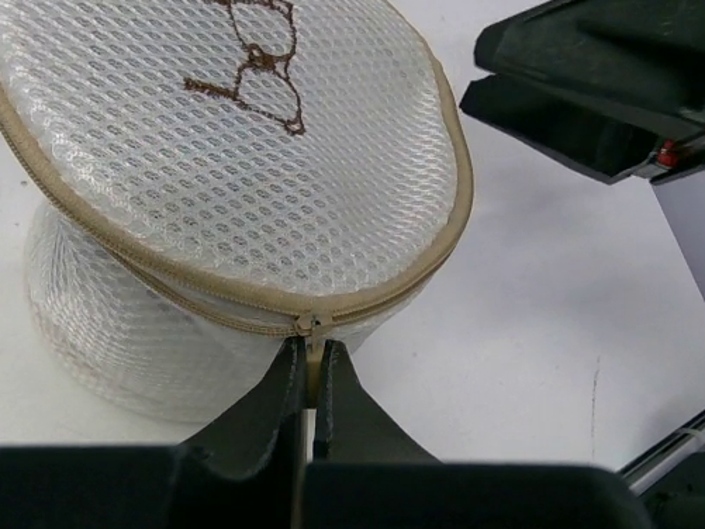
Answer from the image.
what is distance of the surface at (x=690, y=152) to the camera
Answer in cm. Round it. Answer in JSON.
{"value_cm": 21}
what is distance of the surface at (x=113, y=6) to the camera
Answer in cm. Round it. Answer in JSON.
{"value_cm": 15}
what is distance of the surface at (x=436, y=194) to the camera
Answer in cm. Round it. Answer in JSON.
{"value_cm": 19}
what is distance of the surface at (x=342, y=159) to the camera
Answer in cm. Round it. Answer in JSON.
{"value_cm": 17}
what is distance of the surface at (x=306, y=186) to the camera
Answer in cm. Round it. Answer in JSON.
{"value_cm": 16}
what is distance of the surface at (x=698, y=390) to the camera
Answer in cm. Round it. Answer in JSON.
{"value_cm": 53}
